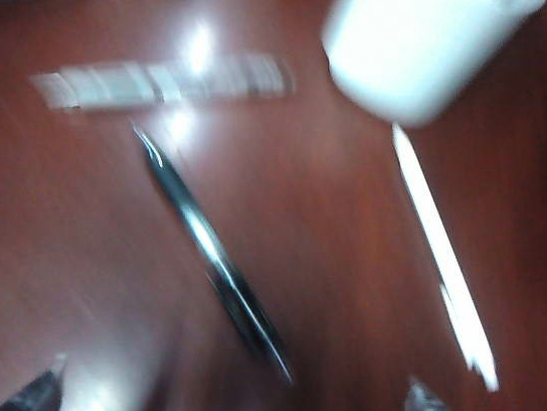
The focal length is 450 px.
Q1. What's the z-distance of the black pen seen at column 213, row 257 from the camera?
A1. 23.1 cm

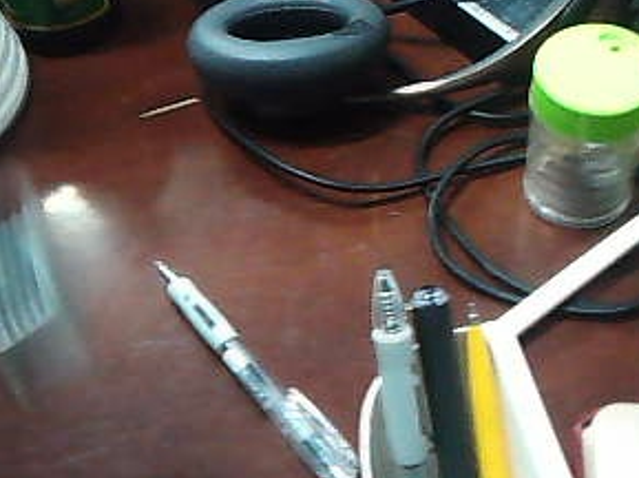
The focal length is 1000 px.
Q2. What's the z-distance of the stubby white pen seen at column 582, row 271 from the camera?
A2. 41.8 cm

